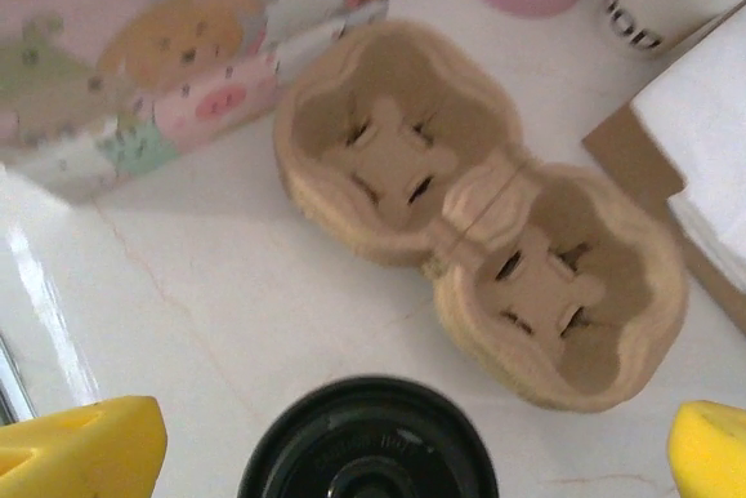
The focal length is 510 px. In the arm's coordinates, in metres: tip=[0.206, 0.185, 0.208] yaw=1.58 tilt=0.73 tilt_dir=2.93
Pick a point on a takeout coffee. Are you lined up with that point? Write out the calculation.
Takeout coffee: at (367, 480)
Spot straight below the gripper: (366, 396)
Gap right in the image: about 0.001 m
Gap up in the image: about -0.026 m
Image right, in the arm's axes = (cos(yaw), sin(yaw)) = (cos(1.58), sin(1.58)) = (-0.009, 1.000)
Image up, in the arm's axes = (-sin(yaw), cos(yaw)) = (-1.000, -0.009)
Move = gap right * image right + gap up * image up = 0.001 * (-0.009, 1.000) + (-0.026) * (-1.000, -0.009) = (0.026, 0.001) m
New position = tip + move = (0.206, 0.185) + (0.026, 0.001) = (0.232, 0.186) m
Distance to move = sqrt(0.026^2 + 0.001^2) = 0.026 m
Lined up (within 0.02 m)? 0.026 >= 0.02, so no
